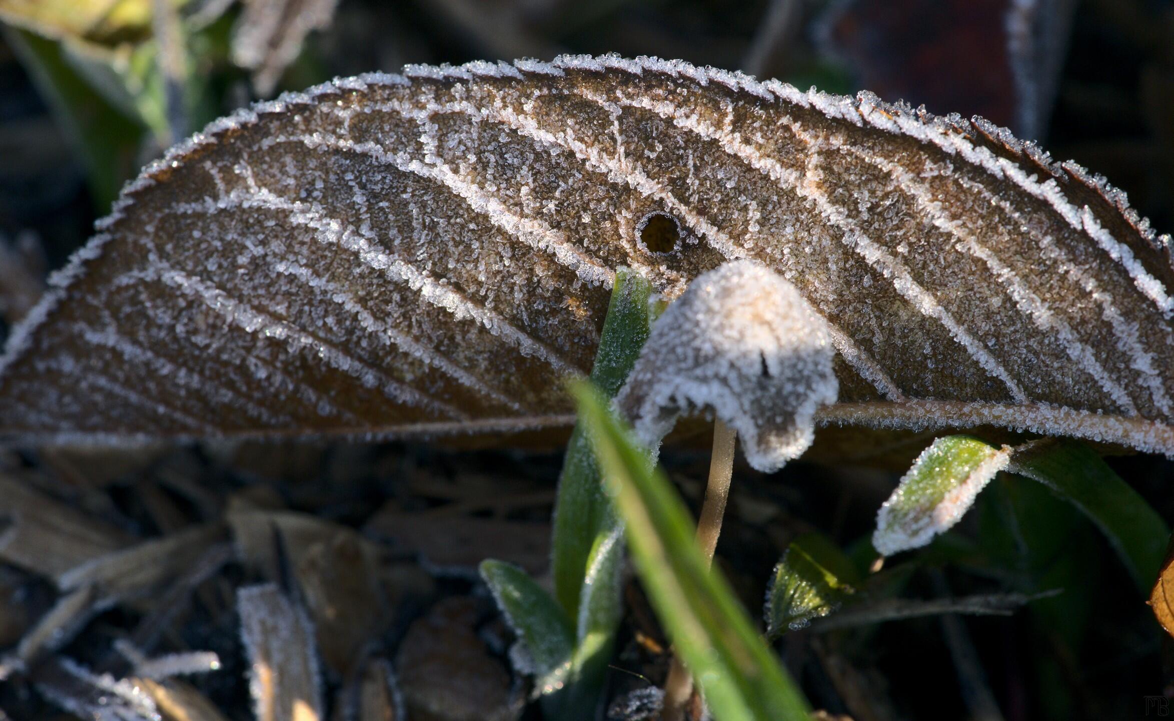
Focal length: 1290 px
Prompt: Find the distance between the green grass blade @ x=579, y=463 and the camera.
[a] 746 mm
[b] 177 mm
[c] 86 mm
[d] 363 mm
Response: [c] 86 mm

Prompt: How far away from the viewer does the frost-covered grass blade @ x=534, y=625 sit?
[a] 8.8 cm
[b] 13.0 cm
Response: [a] 8.8 cm

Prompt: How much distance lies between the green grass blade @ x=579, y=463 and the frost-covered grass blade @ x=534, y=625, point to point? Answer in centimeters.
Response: 1.2 cm

